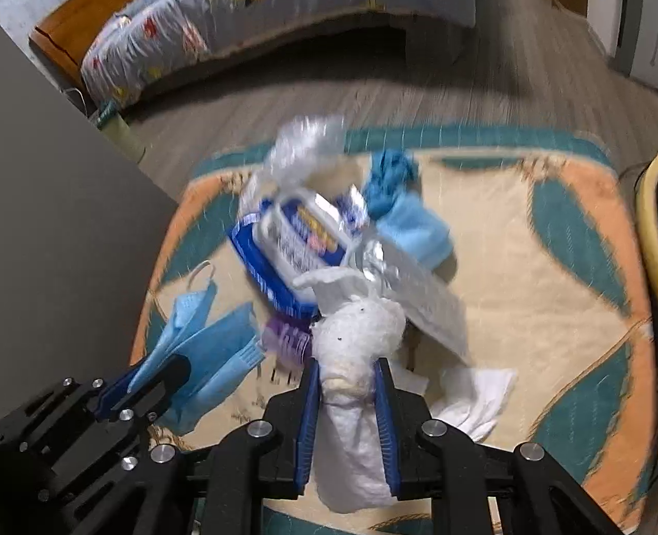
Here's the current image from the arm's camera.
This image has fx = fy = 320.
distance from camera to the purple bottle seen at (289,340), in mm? 225 millimeters
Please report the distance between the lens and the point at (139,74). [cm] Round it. 110 centimeters
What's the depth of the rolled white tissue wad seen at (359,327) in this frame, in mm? 116 millimeters
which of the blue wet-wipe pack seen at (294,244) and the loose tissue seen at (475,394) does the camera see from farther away the blue wet-wipe pack
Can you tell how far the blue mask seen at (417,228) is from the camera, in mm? 218 millimeters
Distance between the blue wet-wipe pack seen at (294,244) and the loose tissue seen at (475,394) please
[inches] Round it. 7 inches
